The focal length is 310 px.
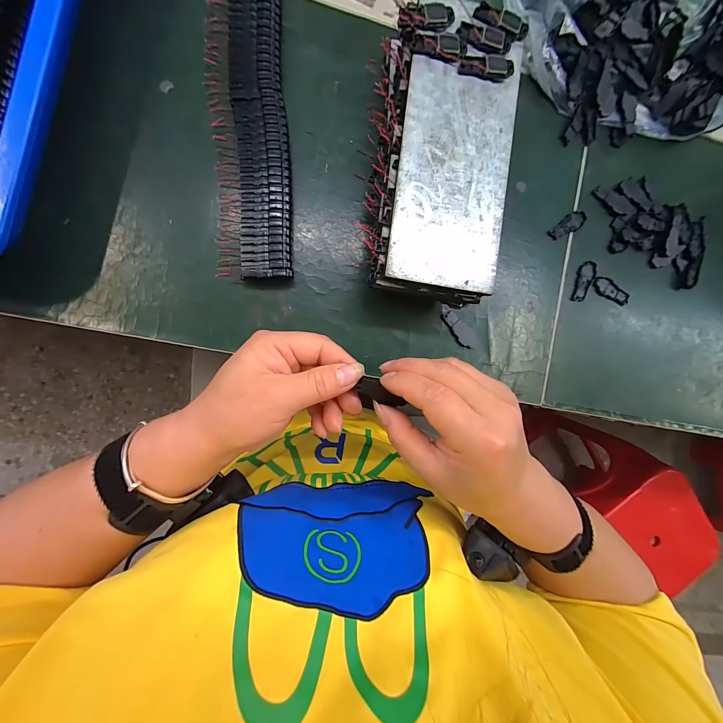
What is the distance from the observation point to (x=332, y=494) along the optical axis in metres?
0.241

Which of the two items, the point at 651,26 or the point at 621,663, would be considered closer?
the point at 621,663

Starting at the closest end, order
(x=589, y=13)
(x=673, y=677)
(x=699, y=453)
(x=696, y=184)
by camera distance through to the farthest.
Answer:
(x=673, y=677)
(x=589, y=13)
(x=696, y=184)
(x=699, y=453)

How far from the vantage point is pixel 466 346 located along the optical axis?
27.9 centimetres

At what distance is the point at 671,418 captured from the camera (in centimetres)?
31.1

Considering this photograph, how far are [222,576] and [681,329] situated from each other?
1.497ft

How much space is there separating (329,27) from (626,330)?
38.4 cm

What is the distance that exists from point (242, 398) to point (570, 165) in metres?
0.358

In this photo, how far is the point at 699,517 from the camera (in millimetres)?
685

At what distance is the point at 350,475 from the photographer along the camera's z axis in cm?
27.2

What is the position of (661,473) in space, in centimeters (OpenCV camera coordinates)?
(66.1, 24.6, 69.1)

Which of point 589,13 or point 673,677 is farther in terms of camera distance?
point 589,13

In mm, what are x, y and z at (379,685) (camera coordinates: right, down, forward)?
(9, 164, 158)

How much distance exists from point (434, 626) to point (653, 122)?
1.540 ft

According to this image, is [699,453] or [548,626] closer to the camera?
[548,626]

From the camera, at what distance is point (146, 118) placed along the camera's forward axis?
9.41 inches

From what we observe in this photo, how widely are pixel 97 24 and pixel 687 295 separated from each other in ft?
1.857

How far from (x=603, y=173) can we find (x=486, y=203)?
0.590ft

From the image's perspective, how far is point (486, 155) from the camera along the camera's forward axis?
22.1cm

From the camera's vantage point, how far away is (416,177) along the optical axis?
21.3 cm

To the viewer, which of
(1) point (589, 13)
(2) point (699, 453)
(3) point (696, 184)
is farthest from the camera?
(2) point (699, 453)

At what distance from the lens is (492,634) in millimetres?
176

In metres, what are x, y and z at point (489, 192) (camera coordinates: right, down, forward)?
(0.091, -0.119, 0.221)
